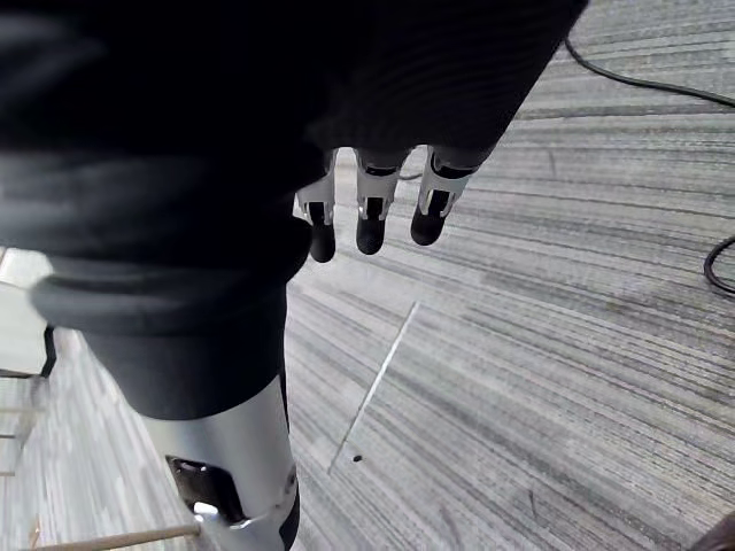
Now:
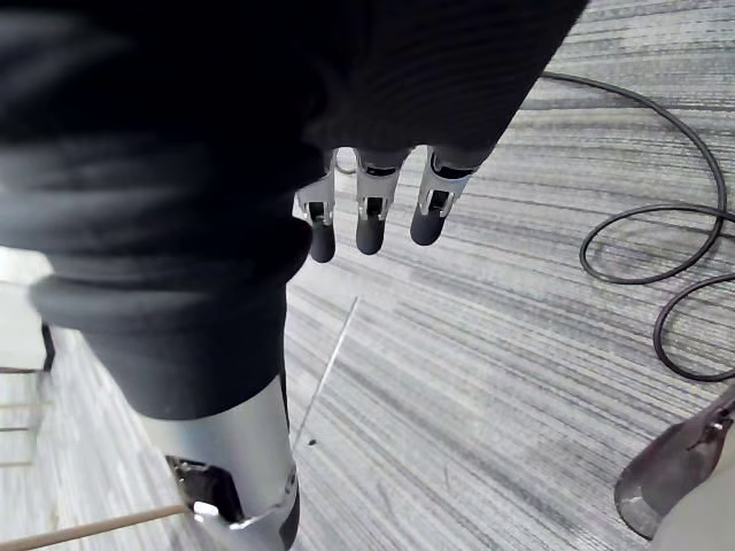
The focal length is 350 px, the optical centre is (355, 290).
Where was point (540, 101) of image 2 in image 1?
[633, 107]
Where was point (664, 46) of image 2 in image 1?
out of view
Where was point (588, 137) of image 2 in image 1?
[693, 140]
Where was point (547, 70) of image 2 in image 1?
[640, 78]
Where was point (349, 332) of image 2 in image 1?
[405, 339]
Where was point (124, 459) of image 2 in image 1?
[124, 473]
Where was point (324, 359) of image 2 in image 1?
[374, 368]
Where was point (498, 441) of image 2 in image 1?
[601, 462]
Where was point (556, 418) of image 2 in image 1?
[674, 435]
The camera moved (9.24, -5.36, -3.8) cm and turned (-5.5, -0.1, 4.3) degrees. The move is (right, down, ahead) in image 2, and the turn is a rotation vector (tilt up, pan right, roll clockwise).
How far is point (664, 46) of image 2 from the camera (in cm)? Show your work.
Same point in image 1: out of view, so can't triangulate
Depth by eye ≈ 36.1 cm
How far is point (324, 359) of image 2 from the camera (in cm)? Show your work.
Same point in image 1: (374, 368)
Lens distortion: small
With the camera's turn undone = (374, 368) rotated by (5.5, 0.1, -4.3) degrees = (379, 332)
Disparity in x = 379 − 324 = 55 px
Pixels from centre = 379 − 355 = 24 px
Depth = (focal length × move right − pixels from centre × move ahead) / disparity = (350 × 9.24 − 24 × (-3.8)) / 55 = (3234 − (-91.2)) / 55 = 3325.2 / 55 = 60.5 cm
